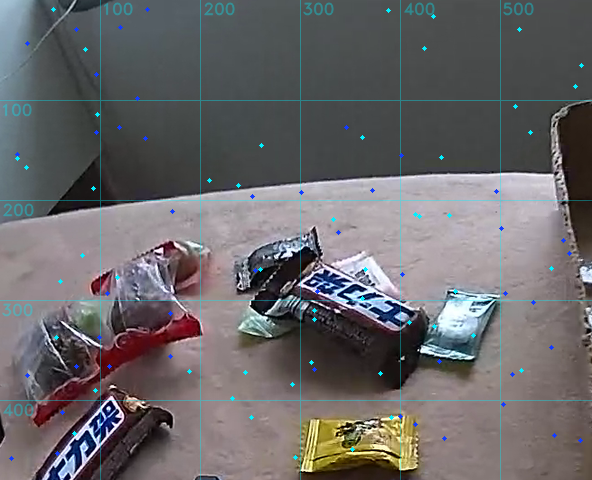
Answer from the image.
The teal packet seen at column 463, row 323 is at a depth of twenty-four centimetres.
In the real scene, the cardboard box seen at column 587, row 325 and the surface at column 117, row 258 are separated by thirty centimetres, point to point.
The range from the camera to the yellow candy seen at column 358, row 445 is twenty centimetres.
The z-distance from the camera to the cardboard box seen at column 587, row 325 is fifteen centimetres.
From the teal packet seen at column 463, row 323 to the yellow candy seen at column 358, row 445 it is eight centimetres.
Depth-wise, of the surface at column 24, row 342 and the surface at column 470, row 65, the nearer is the surface at column 24, row 342.
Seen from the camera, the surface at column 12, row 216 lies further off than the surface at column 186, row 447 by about forty-nine centimetres.
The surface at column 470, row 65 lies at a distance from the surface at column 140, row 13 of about forty-seven centimetres.
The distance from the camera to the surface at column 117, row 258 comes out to thirty-seven centimetres.
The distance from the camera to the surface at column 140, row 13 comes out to seventy-six centimetres.
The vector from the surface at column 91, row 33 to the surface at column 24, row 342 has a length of sixty-six centimetres.
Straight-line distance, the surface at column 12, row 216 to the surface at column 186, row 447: sixty-two centimetres.
